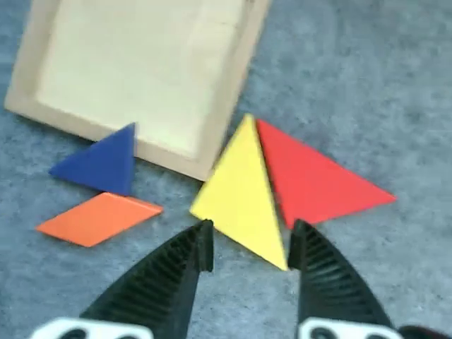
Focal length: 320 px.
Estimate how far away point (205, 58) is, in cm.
18.3
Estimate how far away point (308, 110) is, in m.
0.192
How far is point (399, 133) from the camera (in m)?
0.194
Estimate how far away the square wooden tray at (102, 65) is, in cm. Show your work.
Real span ≈ 12.3 cm
Opposite edges: (28, 22), (239, 91)
Span in the image = √((239 − 28)² + (91 − 22)²) = 222 px
Distance from the camera = focal length × real span / span in the image = 320 × 12.3 / 222 = 17.7 cm
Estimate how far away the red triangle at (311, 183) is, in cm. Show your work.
Real span ≈ 4.7 cm
Opposite edges: (287, 226), (327, 158)
Span in the image = √((327 − 287)² + (226 − 158)²) = 79 px
Distance from the camera = focal length × real span / span in the image = 320 × 4.7 / 79 = 19.0 cm
